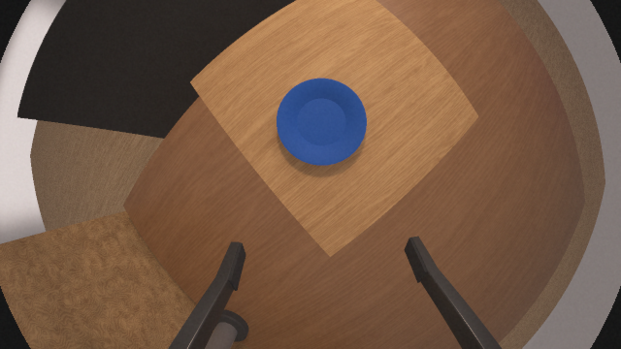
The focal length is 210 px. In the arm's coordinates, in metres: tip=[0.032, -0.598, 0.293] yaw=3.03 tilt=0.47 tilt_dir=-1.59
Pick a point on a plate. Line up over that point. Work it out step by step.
Plate: at (321, 121)
Spot straight below the gripper: (321, 194)
Error right in the image ≈ 0.002 m
Error up in the image ≈ 0.116 m
Image right, in the arm's axes = (cos(yaw), sin(yaw)) = (cos(3.03), sin(3.03)) = (-0.994, 0.111)
Image up, in the arm's axes = (-sin(yaw), cos(yaw)) = (-0.111, -0.994)
Move = error right × image right + error up × image up = 0.002 × (-0.994, 0.111) + 0.116 × (-0.111, -0.994) = (-0.015, -0.115) m
New position = tip + move = (0.032, -0.598) + (-0.015, -0.115) = (0.017, -0.713) m
Distance to move = √((-0.015)² + (-0.115)²) = 0.116 m
Lined up to begin with (within 0.02 m)? 0.116 ≥ 0.02, so no
